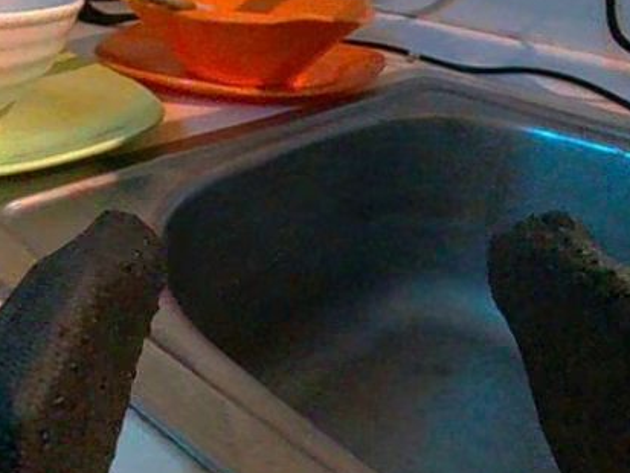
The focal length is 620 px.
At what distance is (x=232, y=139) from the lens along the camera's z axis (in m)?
0.34

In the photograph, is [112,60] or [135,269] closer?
[135,269]

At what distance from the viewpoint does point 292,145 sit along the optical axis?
361 mm

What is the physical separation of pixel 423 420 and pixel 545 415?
34.3 cm

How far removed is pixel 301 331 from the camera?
0.42 m

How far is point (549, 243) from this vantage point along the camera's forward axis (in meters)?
0.09

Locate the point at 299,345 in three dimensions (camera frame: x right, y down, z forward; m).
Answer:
(-0.011, 0.073, 0.421)

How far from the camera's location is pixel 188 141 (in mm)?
331

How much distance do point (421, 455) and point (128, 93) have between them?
284 mm

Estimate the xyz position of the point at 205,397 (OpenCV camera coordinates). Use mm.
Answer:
(-29, 42, 163)

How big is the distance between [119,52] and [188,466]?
37.0 cm

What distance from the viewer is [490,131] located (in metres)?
0.45

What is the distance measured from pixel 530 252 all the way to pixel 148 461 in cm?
10.1

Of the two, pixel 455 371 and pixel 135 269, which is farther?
pixel 455 371

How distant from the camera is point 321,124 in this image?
392mm

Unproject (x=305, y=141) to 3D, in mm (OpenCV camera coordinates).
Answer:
(-6, -58, 368)

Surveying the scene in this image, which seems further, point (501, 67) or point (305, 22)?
point (501, 67)

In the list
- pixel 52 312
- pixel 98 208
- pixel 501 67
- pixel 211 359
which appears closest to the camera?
pixel 52 312

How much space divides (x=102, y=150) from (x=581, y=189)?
328 mm

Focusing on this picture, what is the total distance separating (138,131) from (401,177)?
216mm

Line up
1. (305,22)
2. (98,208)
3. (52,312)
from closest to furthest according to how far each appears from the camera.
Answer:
(52,312), (98,208), (305,22)

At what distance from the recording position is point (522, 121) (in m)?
0.45

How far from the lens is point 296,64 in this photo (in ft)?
1.35
